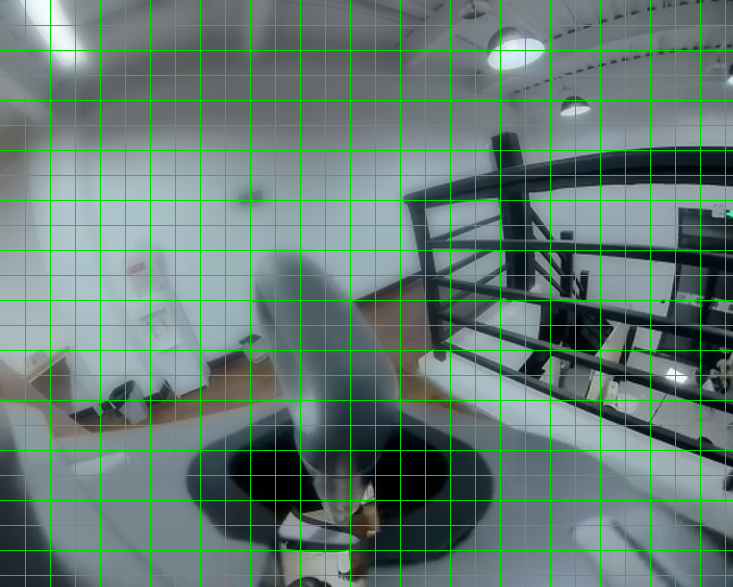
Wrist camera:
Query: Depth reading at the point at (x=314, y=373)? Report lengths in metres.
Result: 0.07 meters
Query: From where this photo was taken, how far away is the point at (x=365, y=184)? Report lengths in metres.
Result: 2.24 meters
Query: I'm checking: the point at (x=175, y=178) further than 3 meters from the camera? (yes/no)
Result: no
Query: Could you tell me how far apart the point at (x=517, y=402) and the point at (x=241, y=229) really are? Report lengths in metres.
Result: 2.20 meters
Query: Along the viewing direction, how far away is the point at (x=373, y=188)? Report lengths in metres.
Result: 2.29 meters
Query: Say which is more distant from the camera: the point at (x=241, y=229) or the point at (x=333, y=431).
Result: the point at (x=241, y=229)
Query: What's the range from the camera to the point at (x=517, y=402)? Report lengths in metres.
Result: 0.82 meters
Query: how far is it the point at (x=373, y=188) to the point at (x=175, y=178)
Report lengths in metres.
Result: 1.92 meters
